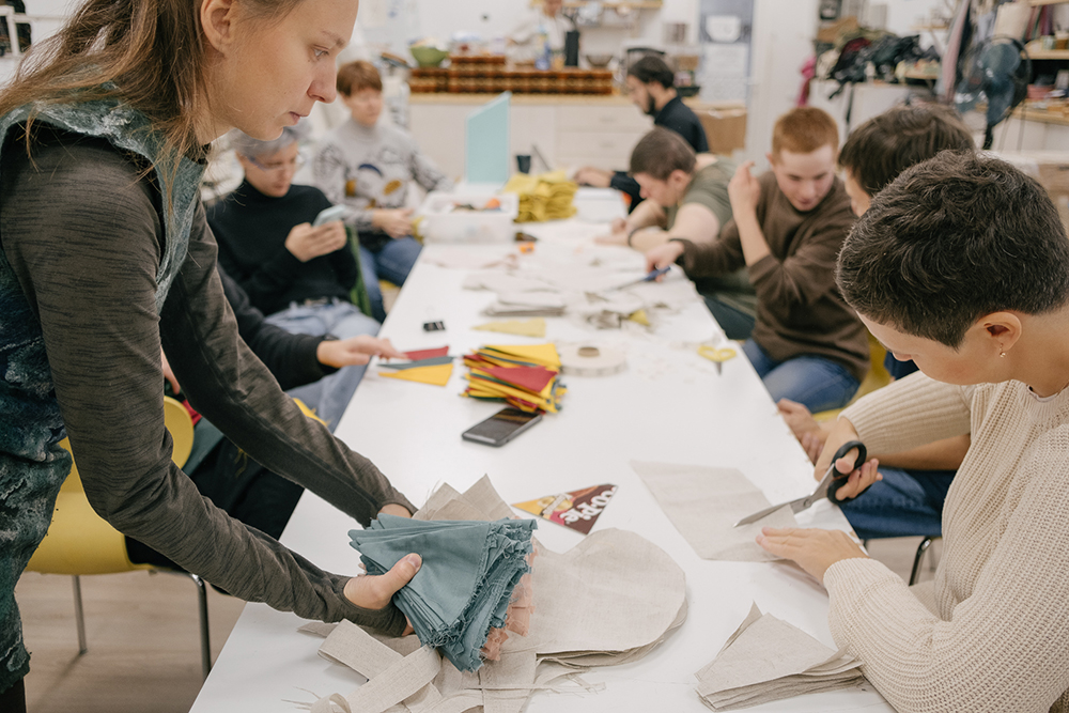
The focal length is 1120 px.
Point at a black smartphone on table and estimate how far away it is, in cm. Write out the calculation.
Pixel: (501, 427)
Edge pixels: (462, 437), (541, 414)
Span in pixels = sqrt((541 - 462)**2 + (437 - 414)**2) = 82 px
True span ~ 13.6 cm
Depth = focal length * true span / span in pixels = 1120 * 13.6 / 82 = 185.8 cm
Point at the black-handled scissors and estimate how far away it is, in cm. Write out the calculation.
Pixel: (822, 486)
Edge pixels: (734, 526), (867, 452)
Span in pixels = sqrt((867 - 734)**2 + (526 - 452)**2) = 152 px
True span ~ 22.2 cm
Depth = focal length * true span / span in pixels = 1120 * 22.2 / 152 = 163.6 cm
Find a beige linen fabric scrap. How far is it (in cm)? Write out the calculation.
Pixel: (712, 508)
Edge pixels: (631, 463), (776, 557)
Span in pixels = sqrt((776 - 631)**2 + (557 - 463)**2) = 173 px
True span ~ 25.3 cm
Depth = focal length * true span / span in pixels = 1120 * 25.3 / 173 = 163.8 cm
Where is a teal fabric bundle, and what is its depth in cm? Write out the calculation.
Pixel: (451, 576)
Edge pixels: (351, 531), (507, 606)
Span in pixels = sqrt((507 - 351)**2 + (606 - 531)**2) = 173 px
True span ~ 20.5 cm
Depth = focal length * true span / span in pixels = 1120 * 20.5 / 173 = 132.7 cm
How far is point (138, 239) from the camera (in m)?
1.16
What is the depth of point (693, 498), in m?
1.65
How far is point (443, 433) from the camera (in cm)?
184.7
